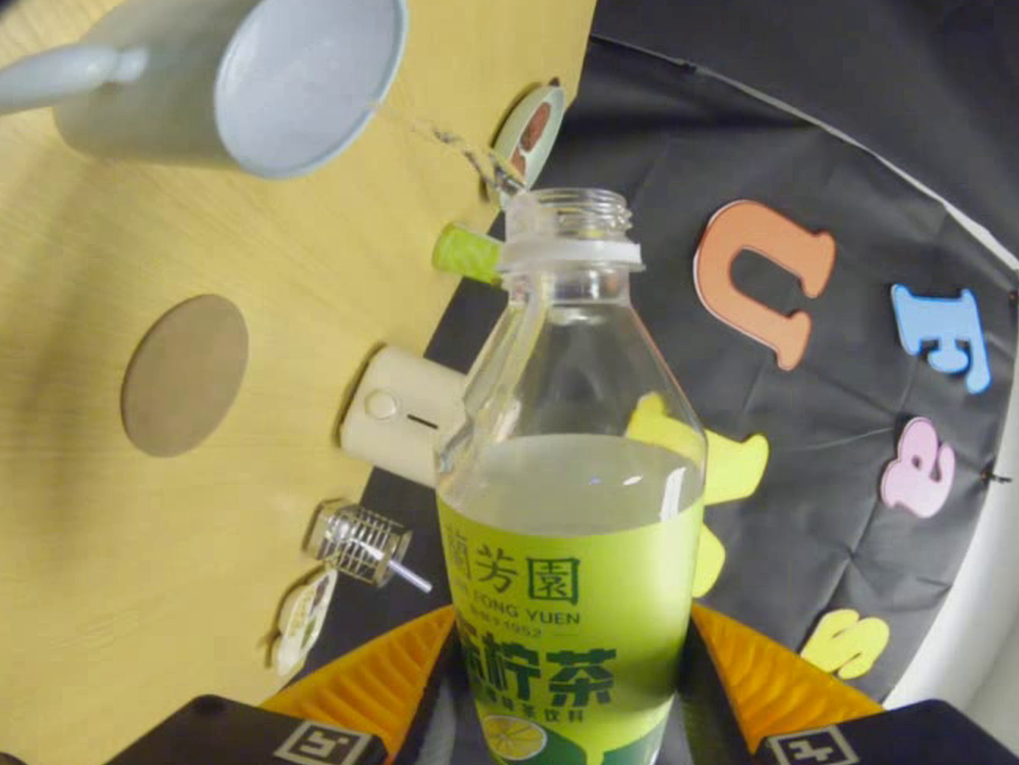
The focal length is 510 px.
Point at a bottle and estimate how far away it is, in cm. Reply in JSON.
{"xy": [570, 488], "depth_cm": 9.0}
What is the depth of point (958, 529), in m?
0.98
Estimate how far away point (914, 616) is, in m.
0.96
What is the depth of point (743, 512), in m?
0.90
